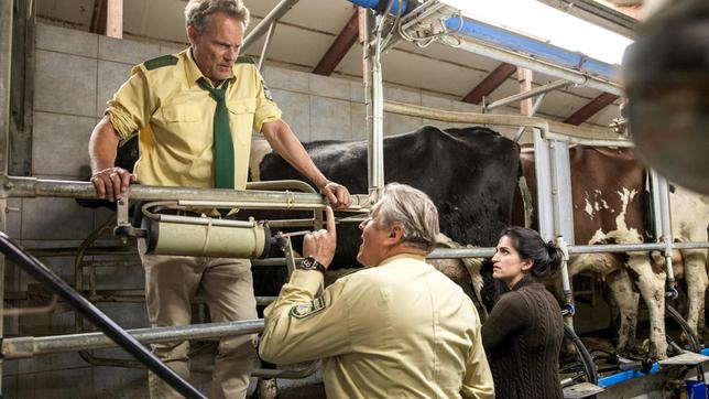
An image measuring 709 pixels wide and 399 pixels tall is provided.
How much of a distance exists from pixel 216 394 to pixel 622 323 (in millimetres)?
4017

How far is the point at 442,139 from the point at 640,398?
90.9 inches

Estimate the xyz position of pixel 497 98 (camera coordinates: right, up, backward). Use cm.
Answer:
(190, 134, -726)

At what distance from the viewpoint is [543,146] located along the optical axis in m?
3.52

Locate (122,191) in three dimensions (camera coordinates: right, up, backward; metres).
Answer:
(-0.61, 0.02, -1.44)

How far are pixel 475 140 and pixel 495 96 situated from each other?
10.9 feet

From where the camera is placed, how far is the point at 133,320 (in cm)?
418

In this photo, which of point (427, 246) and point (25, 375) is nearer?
point (427, 246)

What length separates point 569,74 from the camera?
11.9 ft

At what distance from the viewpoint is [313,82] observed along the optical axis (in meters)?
5.36

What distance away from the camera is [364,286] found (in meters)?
1.36

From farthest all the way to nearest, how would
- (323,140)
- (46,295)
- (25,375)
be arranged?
(323,140)
(25,375)
(46,295)

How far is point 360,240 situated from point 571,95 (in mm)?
5085

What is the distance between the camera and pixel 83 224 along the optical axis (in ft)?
13.5

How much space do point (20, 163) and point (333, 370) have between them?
3515mm

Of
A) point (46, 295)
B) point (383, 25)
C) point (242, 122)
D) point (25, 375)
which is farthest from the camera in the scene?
point (25, 375)

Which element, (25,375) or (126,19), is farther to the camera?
(126,19)

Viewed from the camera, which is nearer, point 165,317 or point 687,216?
point 165,317

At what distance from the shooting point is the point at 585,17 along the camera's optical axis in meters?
2.69

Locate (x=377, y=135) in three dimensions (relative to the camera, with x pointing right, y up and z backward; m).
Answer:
(0.09, 0.27, -2.27)

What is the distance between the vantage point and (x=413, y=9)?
8.08 ft

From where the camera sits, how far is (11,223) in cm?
382

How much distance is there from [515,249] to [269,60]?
4158 mm
